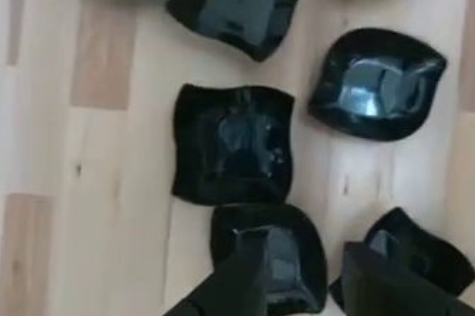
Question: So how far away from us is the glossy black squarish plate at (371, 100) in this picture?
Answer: 35.5 centimetres from the camera.

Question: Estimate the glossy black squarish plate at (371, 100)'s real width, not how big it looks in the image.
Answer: roughly 9.0 centimetres

